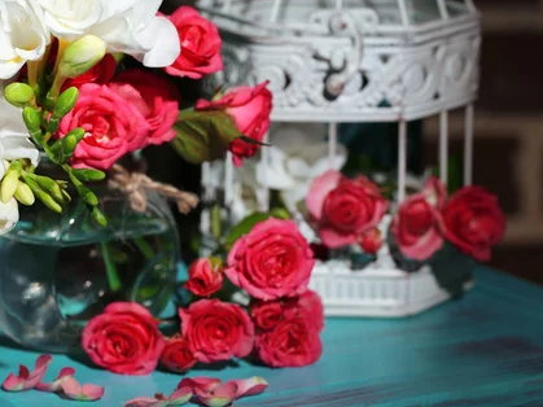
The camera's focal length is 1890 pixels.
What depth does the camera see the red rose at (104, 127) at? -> Close to 89.4cm.
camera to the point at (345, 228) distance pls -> 101.5cm.
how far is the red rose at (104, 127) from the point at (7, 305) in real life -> Around 13.2cm, point to point.
